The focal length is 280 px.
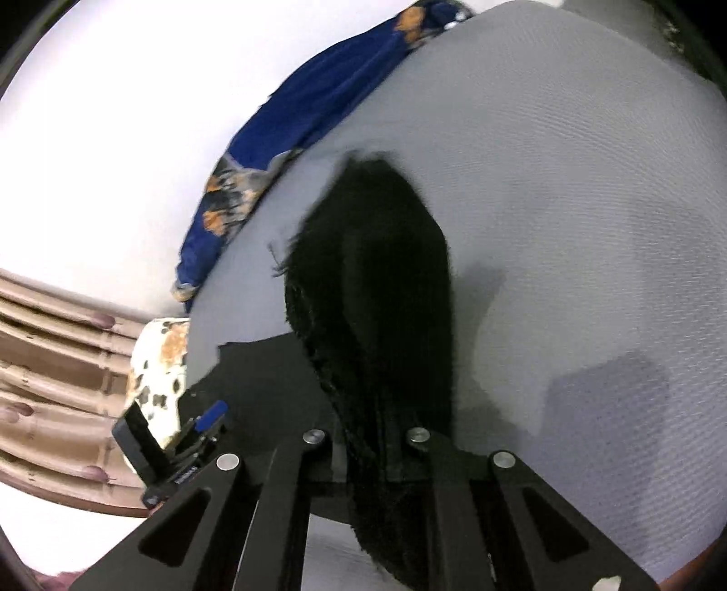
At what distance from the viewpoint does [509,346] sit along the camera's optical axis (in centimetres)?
19.1

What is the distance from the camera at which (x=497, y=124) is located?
0.683ft

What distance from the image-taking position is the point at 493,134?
0.211 metres

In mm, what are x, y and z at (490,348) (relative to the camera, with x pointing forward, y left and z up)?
(200, -97, -31)

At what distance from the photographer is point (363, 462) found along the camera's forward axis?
7.4cm

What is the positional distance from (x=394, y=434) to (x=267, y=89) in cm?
56.1

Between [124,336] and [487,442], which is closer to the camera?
[487,442]

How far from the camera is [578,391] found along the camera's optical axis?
14.9cm

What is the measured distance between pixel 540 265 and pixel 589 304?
4.9 centimetres

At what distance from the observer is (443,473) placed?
0.060 meters

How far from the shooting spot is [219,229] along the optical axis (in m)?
0.553

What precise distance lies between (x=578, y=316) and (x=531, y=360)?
0.048 metres

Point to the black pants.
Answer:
(385, 291)

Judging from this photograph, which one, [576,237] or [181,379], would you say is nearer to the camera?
[576,237]

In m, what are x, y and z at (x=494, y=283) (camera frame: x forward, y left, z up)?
(0.205, -0.102, 0.019)

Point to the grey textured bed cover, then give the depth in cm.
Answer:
(568, 181), 16.5 cm

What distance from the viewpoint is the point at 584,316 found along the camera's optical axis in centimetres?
15.4

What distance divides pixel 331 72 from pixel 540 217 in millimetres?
373
